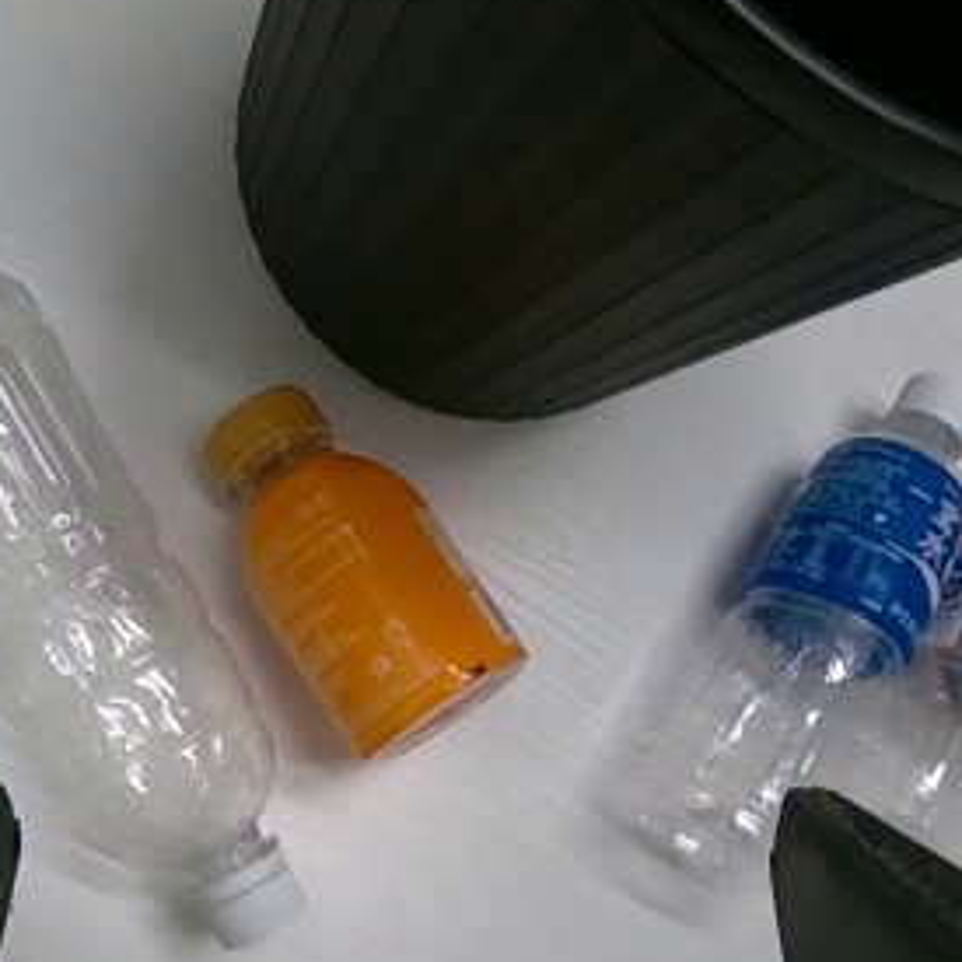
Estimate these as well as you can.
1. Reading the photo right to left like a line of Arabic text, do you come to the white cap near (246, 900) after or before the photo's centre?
after
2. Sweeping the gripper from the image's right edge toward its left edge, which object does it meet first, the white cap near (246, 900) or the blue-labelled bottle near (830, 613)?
the blue-labelled bottle
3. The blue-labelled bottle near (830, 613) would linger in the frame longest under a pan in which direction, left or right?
right
